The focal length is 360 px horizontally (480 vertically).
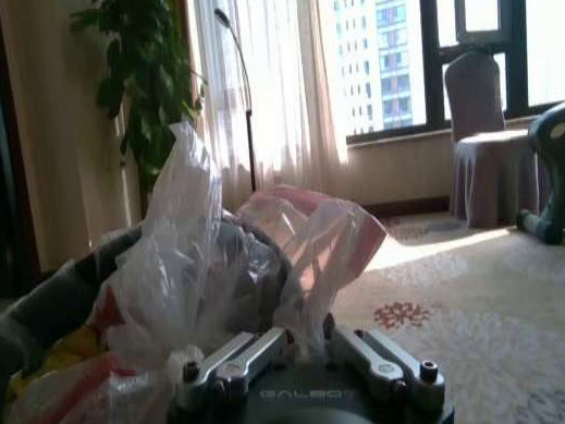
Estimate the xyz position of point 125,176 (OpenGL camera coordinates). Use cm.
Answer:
(-130.5, 22.3, -291.3)

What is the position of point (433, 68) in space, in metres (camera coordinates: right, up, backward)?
(1.236, 0.882, -2.889)

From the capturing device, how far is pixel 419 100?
2.95 meters

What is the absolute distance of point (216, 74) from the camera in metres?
3.12

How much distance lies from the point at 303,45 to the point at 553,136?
1777 mm

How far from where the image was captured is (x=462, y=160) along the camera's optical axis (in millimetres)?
2491

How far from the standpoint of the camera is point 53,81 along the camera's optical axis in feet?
7.83

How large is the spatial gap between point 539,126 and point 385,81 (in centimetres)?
129.4

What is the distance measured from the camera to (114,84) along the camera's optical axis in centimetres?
238.6

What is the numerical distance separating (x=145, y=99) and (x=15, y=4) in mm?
996

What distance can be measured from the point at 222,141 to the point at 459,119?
194.3 centimetres

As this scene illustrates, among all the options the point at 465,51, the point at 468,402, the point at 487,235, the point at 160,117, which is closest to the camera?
the point at 468,402

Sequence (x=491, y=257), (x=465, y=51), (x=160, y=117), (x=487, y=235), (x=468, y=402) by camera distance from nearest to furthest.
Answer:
(x=468, y=402), (x=491, y=257), (x=487, y=235), (x=160, y=117), (x=465, y=51)

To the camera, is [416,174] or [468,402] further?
[416,174]

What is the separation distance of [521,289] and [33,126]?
9.862 feet

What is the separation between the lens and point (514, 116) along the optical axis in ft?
9.02

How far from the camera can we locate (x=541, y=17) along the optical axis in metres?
2.66

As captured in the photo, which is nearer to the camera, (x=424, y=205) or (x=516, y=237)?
(x=516, y=237)

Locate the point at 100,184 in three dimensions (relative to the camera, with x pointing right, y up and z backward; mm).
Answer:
(-1374, 153, -2639)

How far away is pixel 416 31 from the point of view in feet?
9.49

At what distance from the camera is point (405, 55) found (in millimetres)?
2931

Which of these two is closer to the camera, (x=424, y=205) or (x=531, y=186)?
(x=531, y=186)

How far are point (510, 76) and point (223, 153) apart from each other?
2.36 metres
